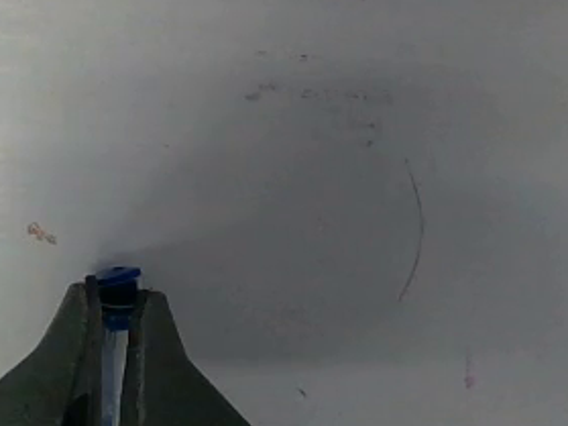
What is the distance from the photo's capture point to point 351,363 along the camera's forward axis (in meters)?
0.171

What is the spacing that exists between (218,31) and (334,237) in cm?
4.7

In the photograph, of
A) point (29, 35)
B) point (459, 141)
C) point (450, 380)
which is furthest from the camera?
point (450, 380)

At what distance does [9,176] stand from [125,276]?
1.14 inches

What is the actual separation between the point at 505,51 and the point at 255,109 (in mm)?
46

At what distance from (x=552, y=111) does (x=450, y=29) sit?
0.026m

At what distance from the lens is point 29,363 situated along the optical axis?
0.100 metres

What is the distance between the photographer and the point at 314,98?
0.484 feet

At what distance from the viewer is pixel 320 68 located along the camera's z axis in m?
0.146

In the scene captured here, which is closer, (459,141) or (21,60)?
(21,60)

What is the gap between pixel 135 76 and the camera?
0.139m

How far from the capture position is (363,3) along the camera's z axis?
143mm

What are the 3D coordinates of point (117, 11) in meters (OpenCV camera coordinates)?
(-0.029, -0.035, 0.134)

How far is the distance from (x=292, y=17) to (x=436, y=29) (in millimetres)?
26

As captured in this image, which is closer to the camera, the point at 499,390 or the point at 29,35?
the point at 29,35

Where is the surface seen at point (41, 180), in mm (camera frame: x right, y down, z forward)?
(-45, -6, 143)

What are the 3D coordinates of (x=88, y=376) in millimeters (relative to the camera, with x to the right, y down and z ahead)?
(-25, 20, 98)

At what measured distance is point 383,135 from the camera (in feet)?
0.503

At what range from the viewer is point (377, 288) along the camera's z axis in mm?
166

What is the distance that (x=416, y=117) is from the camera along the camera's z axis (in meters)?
0.153

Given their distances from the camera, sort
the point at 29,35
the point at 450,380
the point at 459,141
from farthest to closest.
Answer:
the point at 450,380 > the point at 459,141 > the point at 29,35
